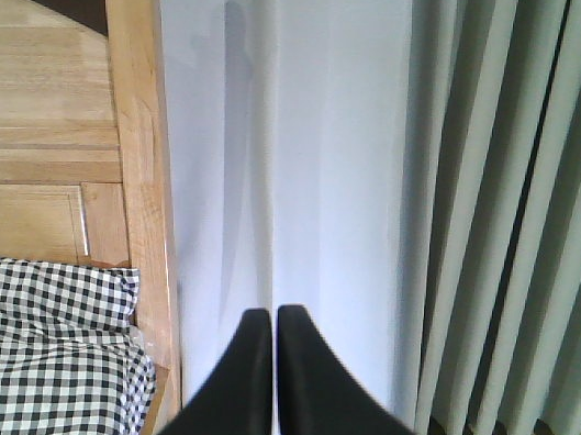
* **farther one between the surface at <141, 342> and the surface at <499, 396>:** The surface at <499, 396>.
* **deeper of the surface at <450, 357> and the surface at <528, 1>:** The surface at <450, 357>.
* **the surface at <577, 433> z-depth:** 129.7cm.
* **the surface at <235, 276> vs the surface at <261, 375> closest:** The surface at <261, 375>.
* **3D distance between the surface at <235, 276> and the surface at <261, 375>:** 91.4cm.
